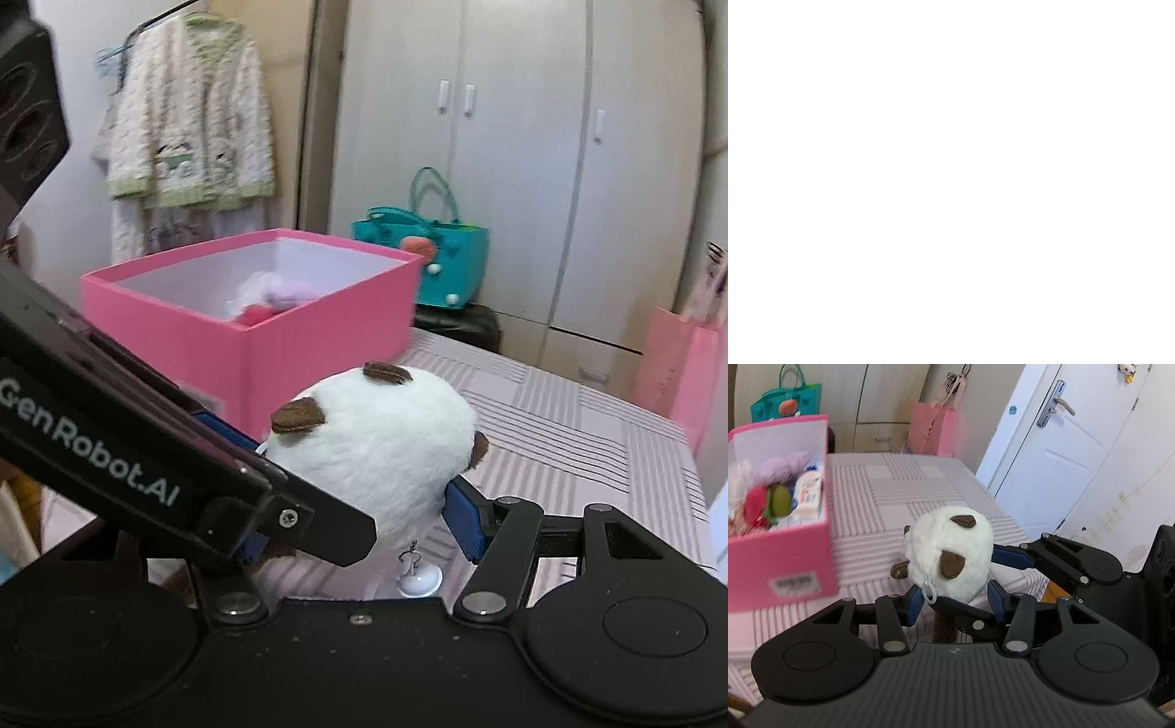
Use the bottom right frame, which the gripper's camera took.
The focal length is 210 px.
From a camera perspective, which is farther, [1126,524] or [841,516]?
[1126,524]

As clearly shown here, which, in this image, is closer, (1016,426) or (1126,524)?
(1016,426)

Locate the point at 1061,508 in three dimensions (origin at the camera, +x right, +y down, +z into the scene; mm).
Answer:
(711, -194, 1246)

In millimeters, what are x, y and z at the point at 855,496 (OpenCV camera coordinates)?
(-164, -68, 316)

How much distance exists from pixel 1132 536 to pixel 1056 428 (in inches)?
35.86

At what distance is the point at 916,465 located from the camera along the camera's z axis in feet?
1.489

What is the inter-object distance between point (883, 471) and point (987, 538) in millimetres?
326

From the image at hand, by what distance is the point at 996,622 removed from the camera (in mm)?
110

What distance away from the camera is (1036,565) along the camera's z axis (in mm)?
166

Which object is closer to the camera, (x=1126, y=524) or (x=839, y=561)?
(x=839, y=561)

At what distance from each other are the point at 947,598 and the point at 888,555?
15.5 centimetres

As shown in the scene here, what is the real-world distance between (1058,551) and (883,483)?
0.319 meters

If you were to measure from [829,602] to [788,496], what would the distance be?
0.167 m

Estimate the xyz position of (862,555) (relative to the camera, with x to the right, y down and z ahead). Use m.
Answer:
(-0.116, 0.024, 0.245)

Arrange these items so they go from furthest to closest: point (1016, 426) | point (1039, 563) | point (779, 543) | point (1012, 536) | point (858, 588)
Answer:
point (1016, 426)
point (1012, 536)
point (858, 588)
point (1039, 563)
point (779, 543)

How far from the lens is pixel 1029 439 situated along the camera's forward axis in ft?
2.333

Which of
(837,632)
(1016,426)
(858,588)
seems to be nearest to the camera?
(837,632)

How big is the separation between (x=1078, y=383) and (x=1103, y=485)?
81.2cm

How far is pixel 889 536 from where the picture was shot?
0.931ft

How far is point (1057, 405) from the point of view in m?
0.620

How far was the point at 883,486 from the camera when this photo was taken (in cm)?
35.9

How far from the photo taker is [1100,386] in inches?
22.98

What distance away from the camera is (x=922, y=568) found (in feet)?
0.436
